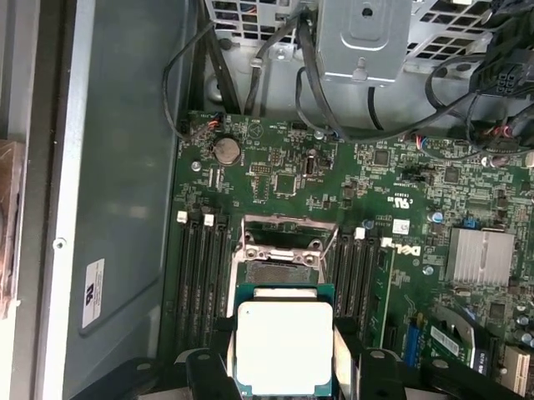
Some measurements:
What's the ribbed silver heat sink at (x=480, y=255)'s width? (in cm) Maybe 4.8 cm.
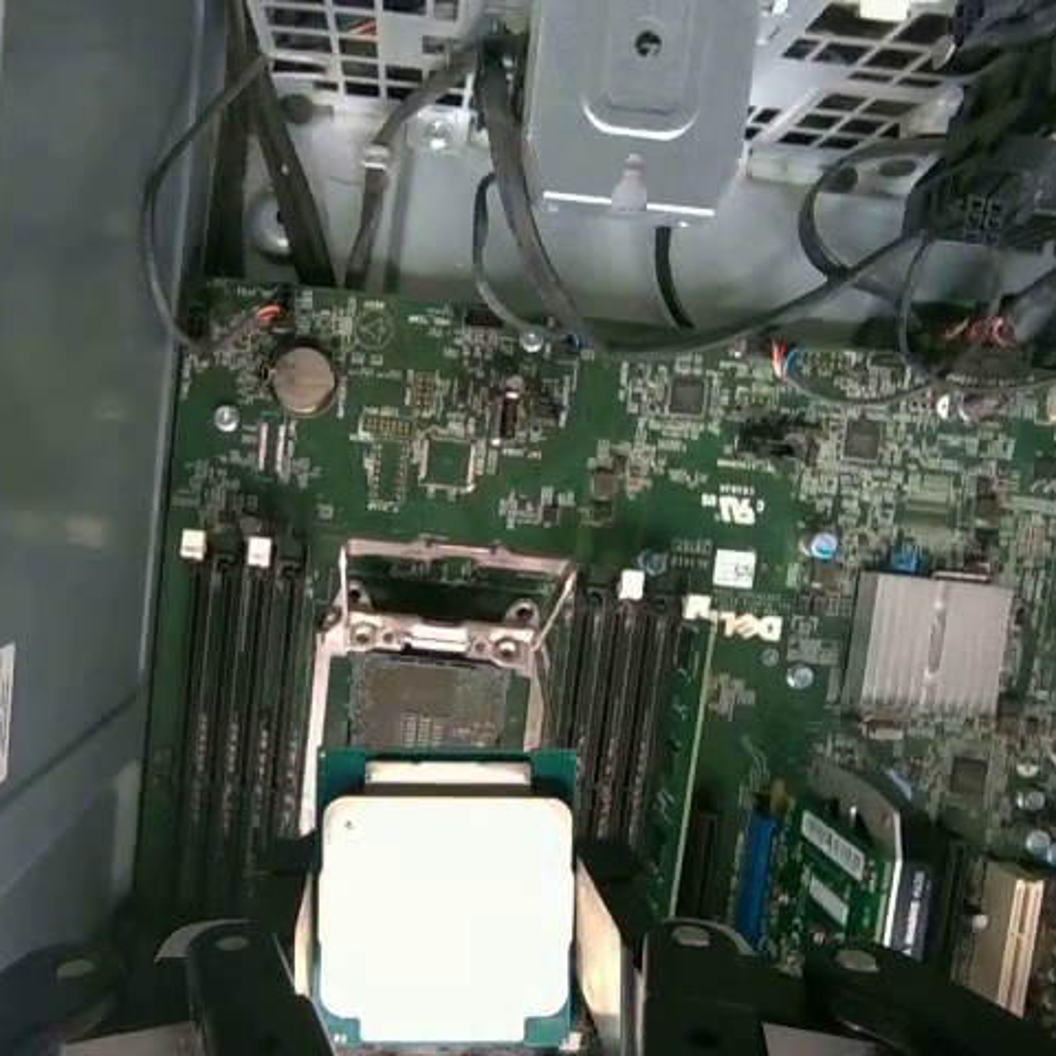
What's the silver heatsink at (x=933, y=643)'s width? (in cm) Maybe 4.8 cm.
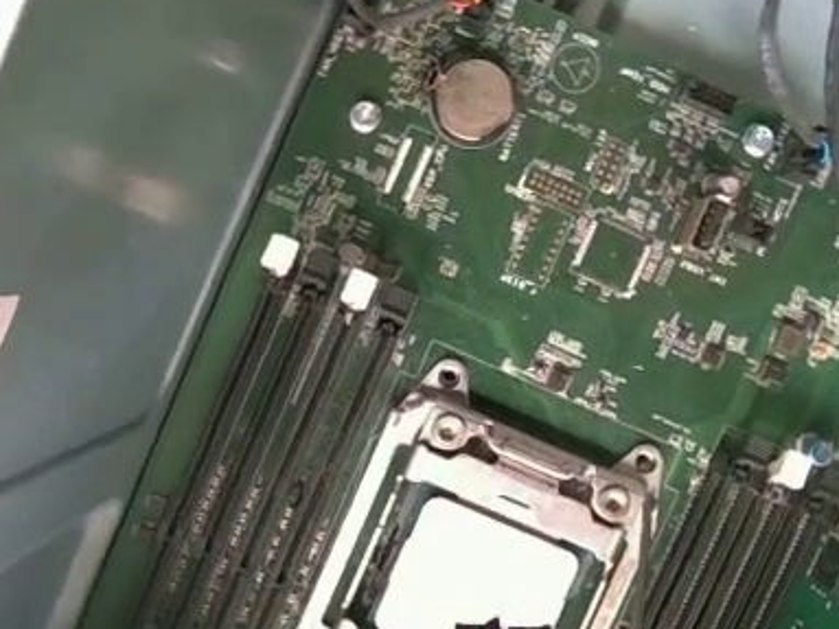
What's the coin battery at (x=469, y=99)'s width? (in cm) Maybe 2.0 cm.
